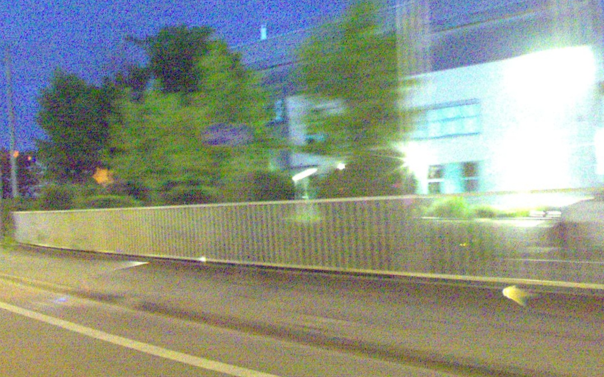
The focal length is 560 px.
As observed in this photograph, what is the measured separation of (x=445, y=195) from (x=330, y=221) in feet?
9.21

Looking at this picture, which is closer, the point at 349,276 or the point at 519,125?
the point at 349,276

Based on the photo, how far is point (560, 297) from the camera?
714cm

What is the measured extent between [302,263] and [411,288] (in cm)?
222

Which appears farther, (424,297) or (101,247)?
(101,247)

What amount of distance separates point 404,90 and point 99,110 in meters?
19.0

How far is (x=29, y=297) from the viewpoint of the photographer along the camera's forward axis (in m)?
10.6

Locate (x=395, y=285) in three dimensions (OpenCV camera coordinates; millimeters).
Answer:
(1405, 1445, 8610)

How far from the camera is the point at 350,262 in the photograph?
9640mm

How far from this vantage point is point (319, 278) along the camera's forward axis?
378 inches

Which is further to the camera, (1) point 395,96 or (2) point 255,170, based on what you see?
(2) point 255,170

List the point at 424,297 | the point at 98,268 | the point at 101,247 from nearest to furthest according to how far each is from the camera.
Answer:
the point at 424,297
the point at 98,268
the point at 101,247

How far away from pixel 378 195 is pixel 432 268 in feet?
4.88

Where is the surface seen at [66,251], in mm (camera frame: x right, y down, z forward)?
(-7488, 1954, 17083)

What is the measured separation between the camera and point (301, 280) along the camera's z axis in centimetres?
982

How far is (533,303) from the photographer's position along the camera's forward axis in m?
7.31

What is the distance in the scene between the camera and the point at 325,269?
31.4ft

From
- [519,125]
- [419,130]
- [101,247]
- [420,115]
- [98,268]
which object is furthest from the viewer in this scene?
[519,125]

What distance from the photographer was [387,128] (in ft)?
34.9

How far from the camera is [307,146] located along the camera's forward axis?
12036 mm

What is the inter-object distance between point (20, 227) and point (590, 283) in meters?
19.9

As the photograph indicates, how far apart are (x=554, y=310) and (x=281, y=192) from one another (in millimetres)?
5812

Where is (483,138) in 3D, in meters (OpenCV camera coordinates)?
(10.38, -2.75, 33.48)
